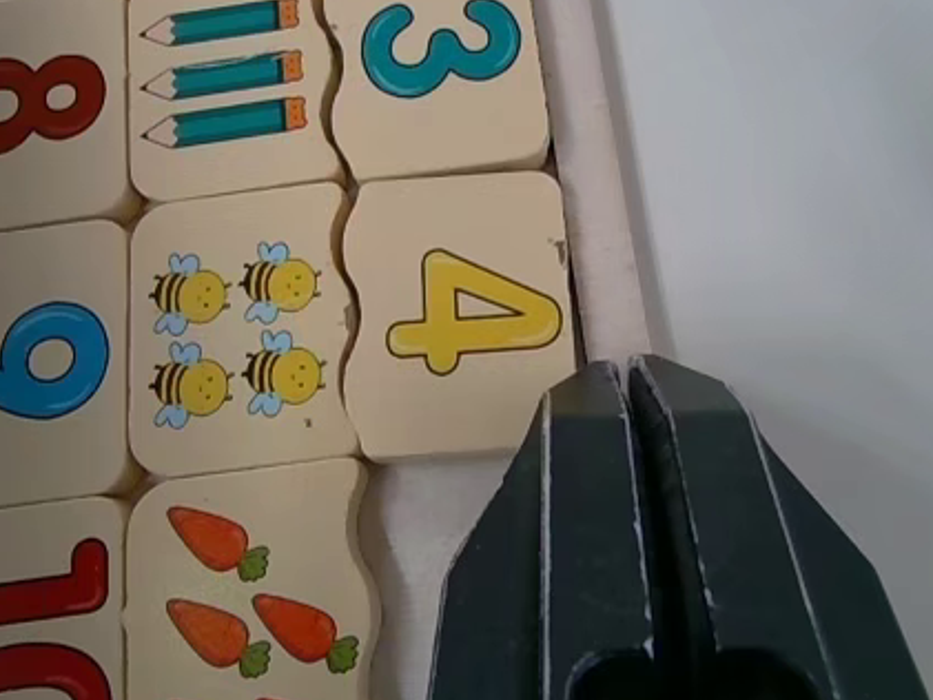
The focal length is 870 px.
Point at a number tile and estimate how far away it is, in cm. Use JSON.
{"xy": [457, 260], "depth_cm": 11.1}
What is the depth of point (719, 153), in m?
0.119
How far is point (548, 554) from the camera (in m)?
0.066
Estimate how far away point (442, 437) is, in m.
0.105
